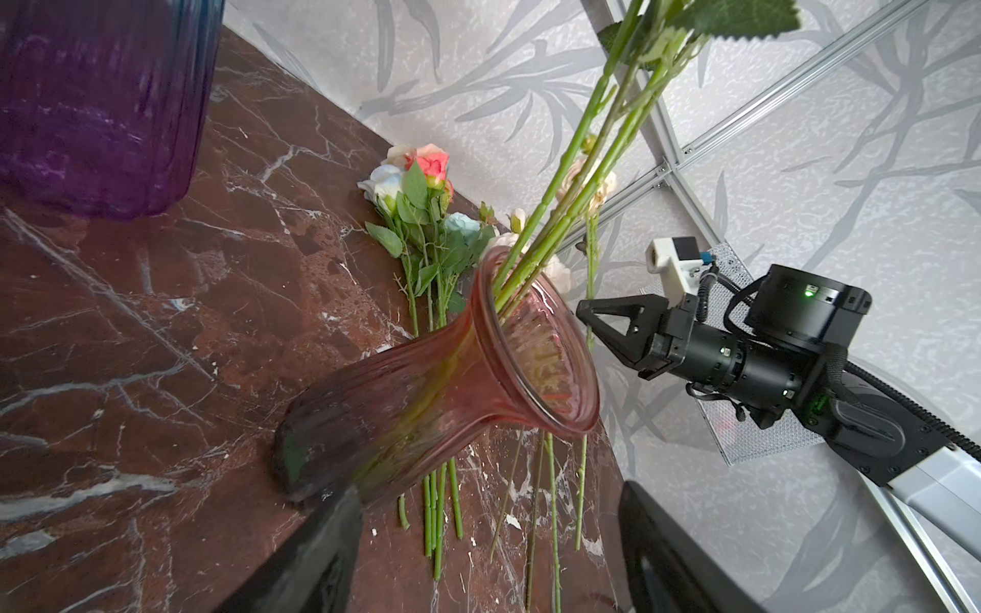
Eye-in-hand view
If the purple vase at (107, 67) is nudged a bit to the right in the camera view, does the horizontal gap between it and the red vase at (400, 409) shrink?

Yes

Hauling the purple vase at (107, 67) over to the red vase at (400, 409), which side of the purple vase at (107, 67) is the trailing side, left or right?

Left

